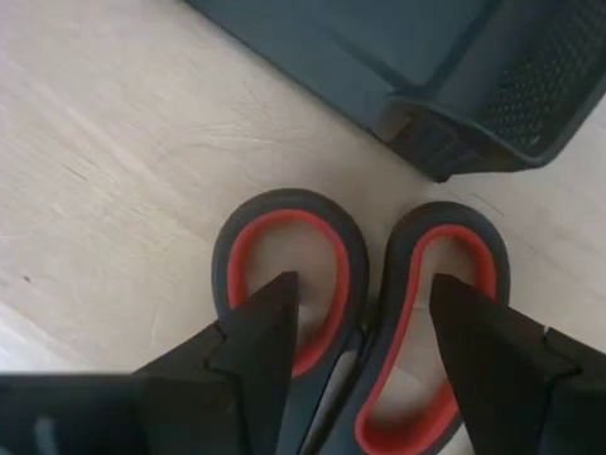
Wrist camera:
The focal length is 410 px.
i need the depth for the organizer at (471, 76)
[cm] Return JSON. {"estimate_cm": 9}
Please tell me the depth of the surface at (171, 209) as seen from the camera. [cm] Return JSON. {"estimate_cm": 10}
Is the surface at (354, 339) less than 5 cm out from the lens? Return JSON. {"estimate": false}
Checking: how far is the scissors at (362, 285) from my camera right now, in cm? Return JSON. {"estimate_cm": 9}
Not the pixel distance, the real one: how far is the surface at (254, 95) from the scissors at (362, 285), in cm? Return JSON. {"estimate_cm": 5}
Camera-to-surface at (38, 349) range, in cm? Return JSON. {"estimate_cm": 10}
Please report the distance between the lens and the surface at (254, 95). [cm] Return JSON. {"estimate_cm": 9}
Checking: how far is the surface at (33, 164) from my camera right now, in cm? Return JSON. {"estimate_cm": 10}
